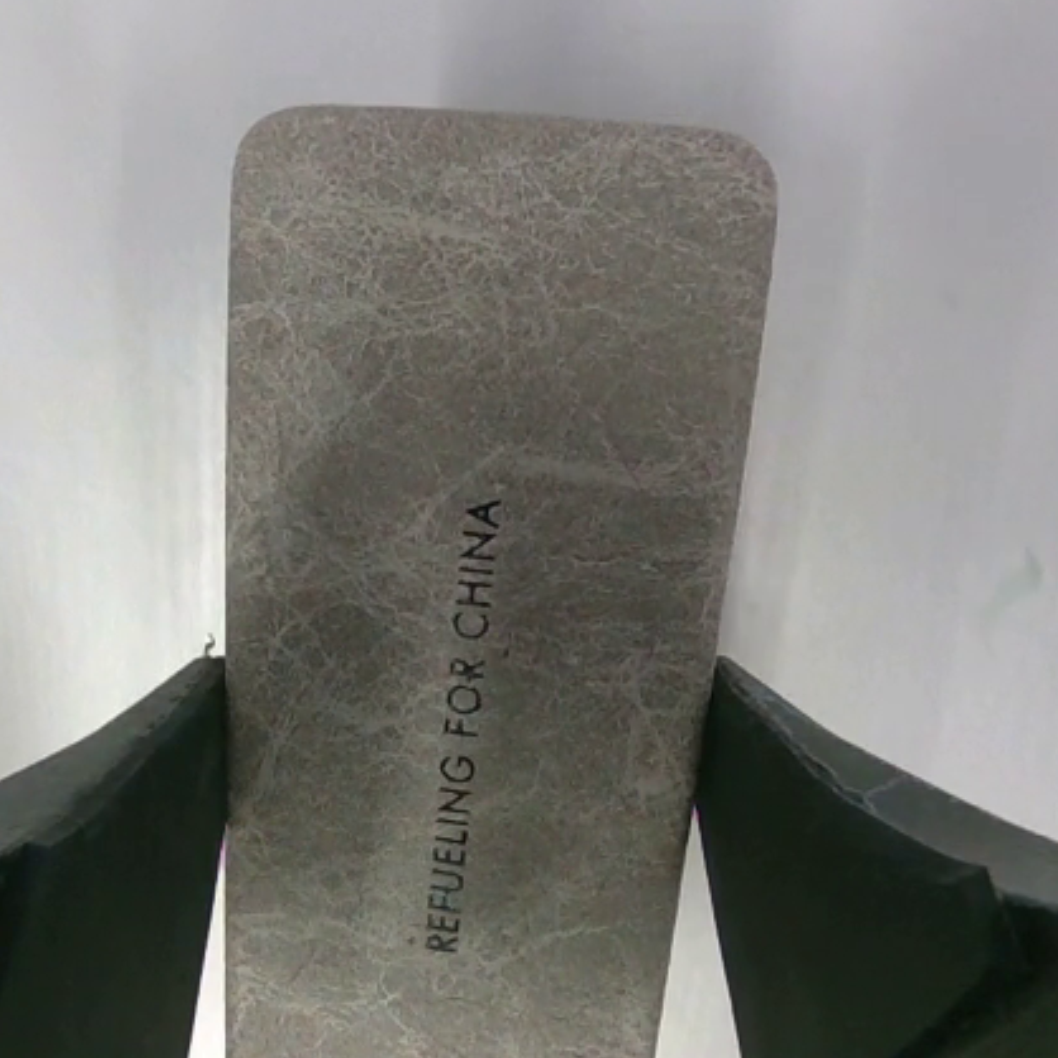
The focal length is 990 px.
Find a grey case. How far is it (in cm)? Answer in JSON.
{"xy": [497, 315], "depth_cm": 11.6}
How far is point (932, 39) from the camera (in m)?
0.169
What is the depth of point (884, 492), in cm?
19.0
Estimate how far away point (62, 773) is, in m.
0.098
